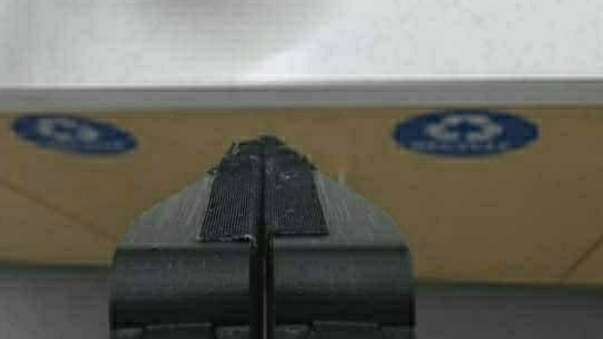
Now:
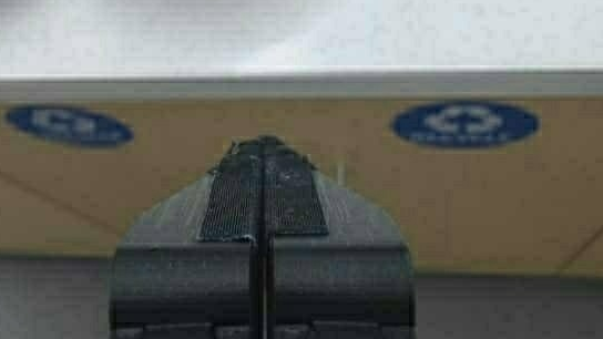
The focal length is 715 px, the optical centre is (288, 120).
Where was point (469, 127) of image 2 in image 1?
[469, 136]
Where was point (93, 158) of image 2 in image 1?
[95, 167]
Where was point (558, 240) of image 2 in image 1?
[558, 249]
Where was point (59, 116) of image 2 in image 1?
[64, 125]
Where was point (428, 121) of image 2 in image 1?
[428, 130]
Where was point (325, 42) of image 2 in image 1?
[326, 51]
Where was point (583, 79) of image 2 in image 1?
[582, 87]
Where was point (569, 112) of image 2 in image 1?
[568, 120]
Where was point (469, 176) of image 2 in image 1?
[469, 184]
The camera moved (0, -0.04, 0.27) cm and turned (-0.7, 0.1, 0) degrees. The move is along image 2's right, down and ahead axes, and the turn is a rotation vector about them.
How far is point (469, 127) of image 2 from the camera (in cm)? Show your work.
Match in image 1: (469, 136)
Lens distortion: small
With the camera's turn undone = (469, 136) rotated by (0.7, -0.1, 0) degrees = (468, 127)
Parallax in x = 468 - 469 = -1 px, too small to triangulate
Estimated depth ≈ 47.8 cm
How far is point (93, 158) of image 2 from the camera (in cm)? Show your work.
Match in image 1: (95, 167)
Lens distortion: small
With the camera's turn undone = (95, 167) rotated by (0.7, -0.1, 0) degrees = (94, 158)
Parallax in x = 94 - 93 = 1 px, too small to triangulate
Estimated depth ≈ 62.8 cm
